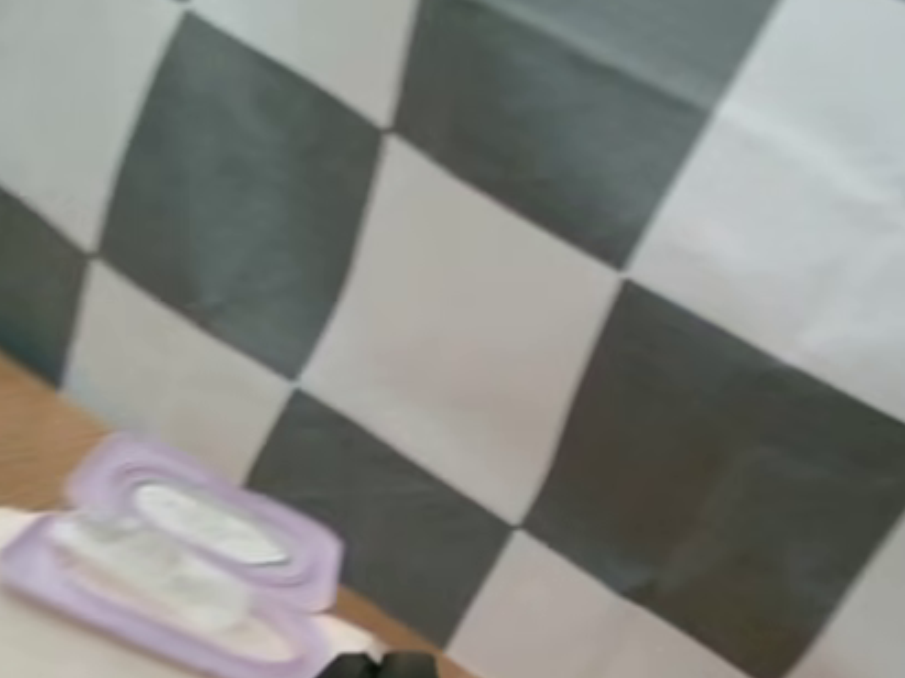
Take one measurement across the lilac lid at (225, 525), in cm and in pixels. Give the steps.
Actual span ≈ 11.0 cm
Endpoints: (86, 459), (337, 578)
Span in pixels = √((337 - 86)² + (578 - 459)²) = 278 px
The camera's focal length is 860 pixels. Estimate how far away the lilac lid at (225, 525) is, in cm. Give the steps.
Distance from the camera = focal length · actual span / span in pixels = 860 · 11.0 / 278 = 34.0 cm
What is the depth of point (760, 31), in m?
0.364
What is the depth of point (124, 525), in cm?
28.0
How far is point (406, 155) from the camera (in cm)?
43.7
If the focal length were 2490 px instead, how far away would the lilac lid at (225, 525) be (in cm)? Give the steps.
Distance from the camera = focal length · actual span / span in pixels = 2490 · 11.0 / 278 = 98.5 cm
